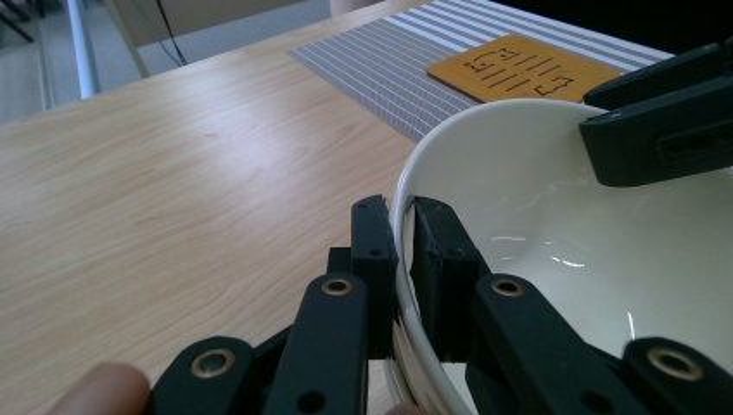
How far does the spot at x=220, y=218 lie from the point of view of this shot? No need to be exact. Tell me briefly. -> Its depth is about 27 cm.
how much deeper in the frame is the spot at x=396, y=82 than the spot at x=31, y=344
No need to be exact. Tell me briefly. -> Around 18 cm, I think.
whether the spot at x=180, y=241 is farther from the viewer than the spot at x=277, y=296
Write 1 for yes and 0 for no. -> 1
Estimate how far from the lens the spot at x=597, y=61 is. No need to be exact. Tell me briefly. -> Looks like 39 cm.
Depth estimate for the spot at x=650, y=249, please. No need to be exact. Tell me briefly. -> That's 15 cm.
